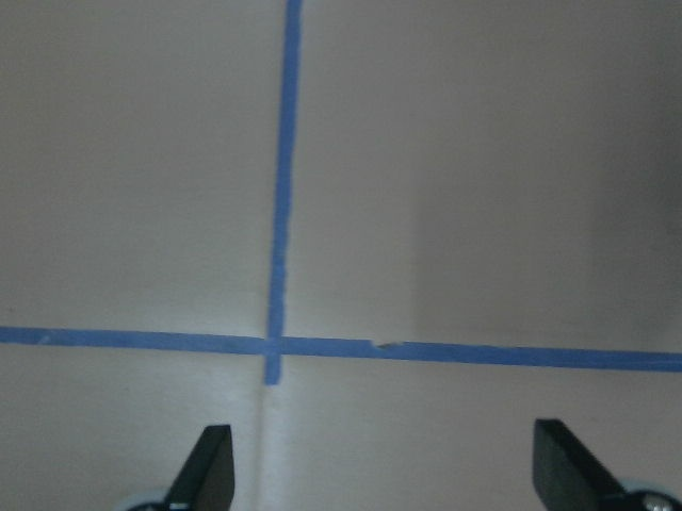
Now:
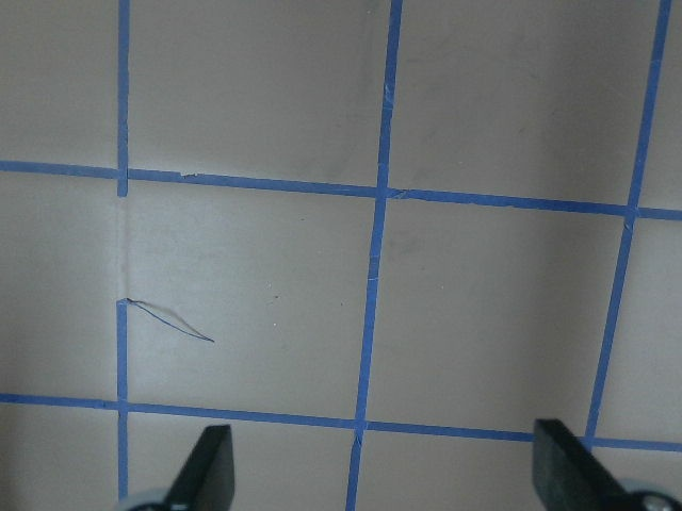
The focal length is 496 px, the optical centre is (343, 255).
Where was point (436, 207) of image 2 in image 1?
out of view
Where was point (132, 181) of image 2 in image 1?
[291, 358]
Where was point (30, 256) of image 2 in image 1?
[113, 490]
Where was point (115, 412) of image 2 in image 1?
out of view
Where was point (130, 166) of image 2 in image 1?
[287, 332]
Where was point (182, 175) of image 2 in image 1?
[376, 344]
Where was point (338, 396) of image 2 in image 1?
out of view
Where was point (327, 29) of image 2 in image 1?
[623, 92]
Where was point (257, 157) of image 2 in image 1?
[508, 309]
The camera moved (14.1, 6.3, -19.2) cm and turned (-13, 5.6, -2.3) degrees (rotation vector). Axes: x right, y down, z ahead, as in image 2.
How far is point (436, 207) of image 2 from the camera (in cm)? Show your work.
Match in image 1: out of view, so can't triangulate
Depth by eye ≈ 46.9 cm
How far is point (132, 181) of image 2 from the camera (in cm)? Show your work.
Match in image 1: (291, 358)
Lens distortion: small
Corrected for the turn = (291, 358) rotated by (13, -5.6, 2.3) degrees = (241, 242)
Shift in x = 241 - 132 = 109 px
Pixels from centre = 241 - 343 = -102 px
Depth = (focal length × move right - pixels from centre × move ahead) / shift = (496 × 14.1 - (-102) × (-19.2)) / 109 = (6993.6 - 1958.4) / 109 = 5035.2 / 109 = 46.2 cm
